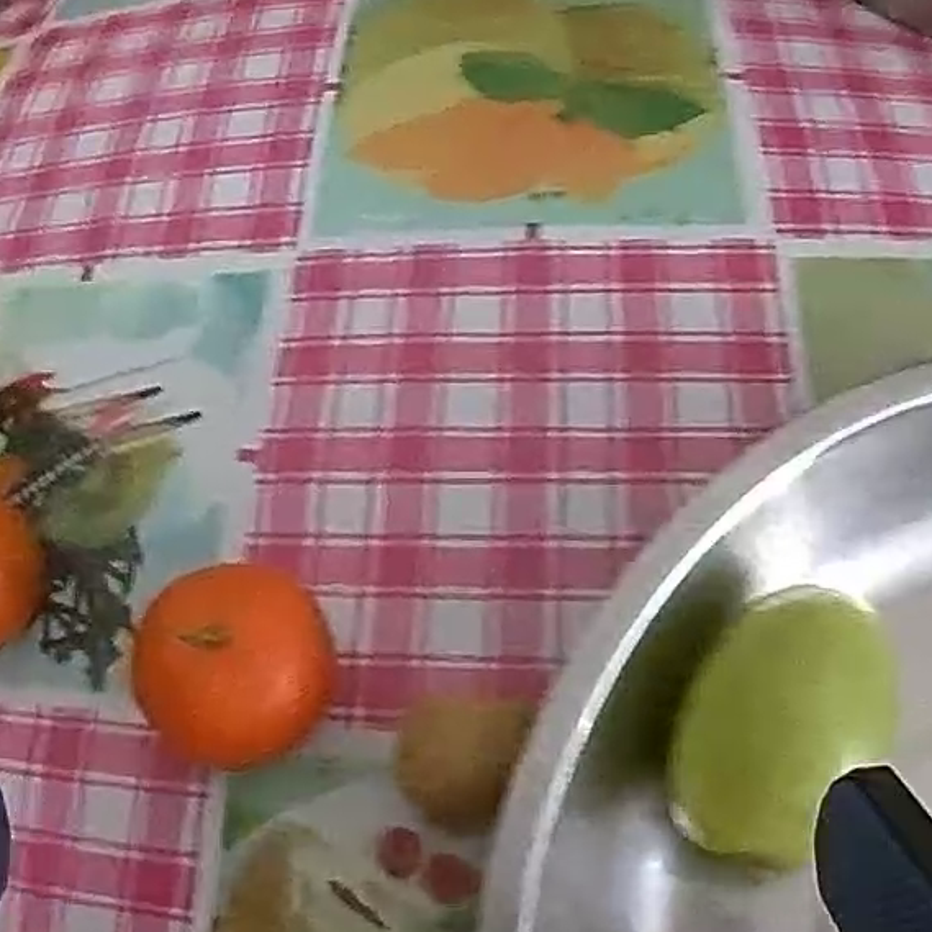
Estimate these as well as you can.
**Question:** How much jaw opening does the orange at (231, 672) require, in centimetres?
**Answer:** 3.7

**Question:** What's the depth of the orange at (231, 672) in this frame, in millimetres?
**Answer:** 173

